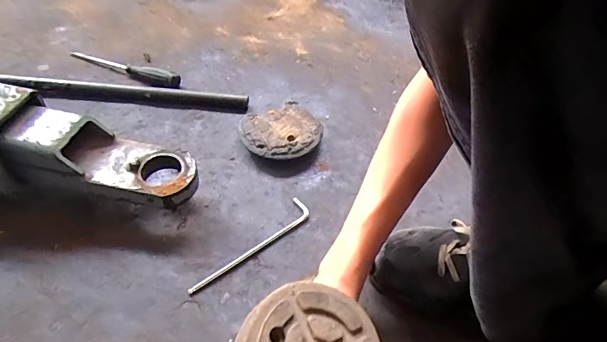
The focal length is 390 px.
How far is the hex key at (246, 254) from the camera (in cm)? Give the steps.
Opposite edges: (191, 295), (300, 200)
Real span ~ 18.5 cm
Span in pixels = sqrt((300 - 191)**2 + (295 - 200)**2) = 145 px
Distance from the camera = focal length * real span / span in pixels = 390 * 18.5 / 145 = 49.8 cm
